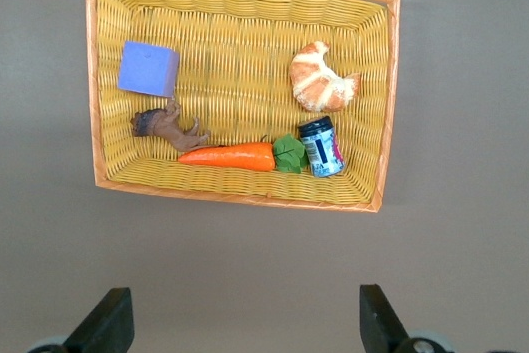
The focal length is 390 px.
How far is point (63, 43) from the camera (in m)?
0.550
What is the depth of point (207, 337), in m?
0.622
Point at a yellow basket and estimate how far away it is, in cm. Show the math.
Pixel: (236, 31)
Edge pixels: (89, 80), (394, 102)
Apparent size = sqrt((394 - 89)**2 + (102 - 80)**2) = 306 px
Real size ~ 39.1 cm
Depth = focal length * real size / apparent size = 390 * 39.1 / 306 = 49.8 cm
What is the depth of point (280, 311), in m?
0.615
